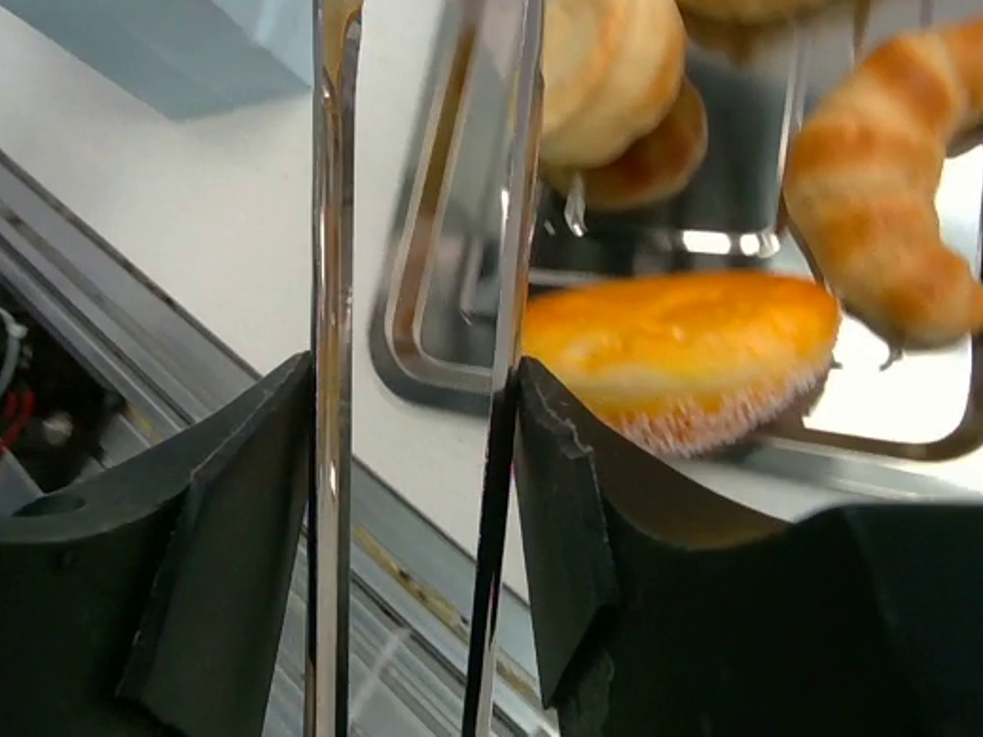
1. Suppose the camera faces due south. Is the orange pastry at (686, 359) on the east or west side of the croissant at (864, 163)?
east
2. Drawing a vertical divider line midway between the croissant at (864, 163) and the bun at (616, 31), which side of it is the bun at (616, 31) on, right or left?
left
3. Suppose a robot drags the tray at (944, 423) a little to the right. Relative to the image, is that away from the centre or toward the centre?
away from the centre
